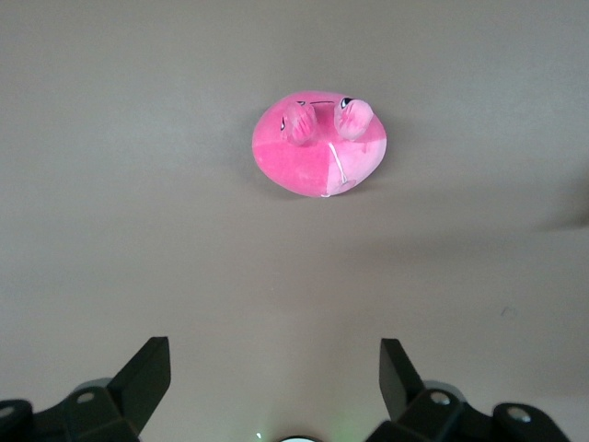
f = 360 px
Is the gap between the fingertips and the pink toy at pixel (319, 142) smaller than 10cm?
no
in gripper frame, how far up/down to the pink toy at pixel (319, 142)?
up 14.0cm
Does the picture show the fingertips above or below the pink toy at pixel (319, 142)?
below
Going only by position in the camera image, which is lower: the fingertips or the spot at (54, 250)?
the fingertips
